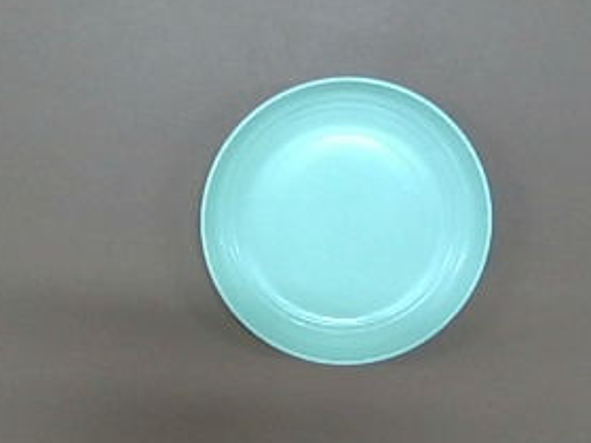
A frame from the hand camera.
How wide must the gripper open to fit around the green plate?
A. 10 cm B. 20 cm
B. 20 cm

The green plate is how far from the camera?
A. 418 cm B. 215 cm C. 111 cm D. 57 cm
D. 57 cm

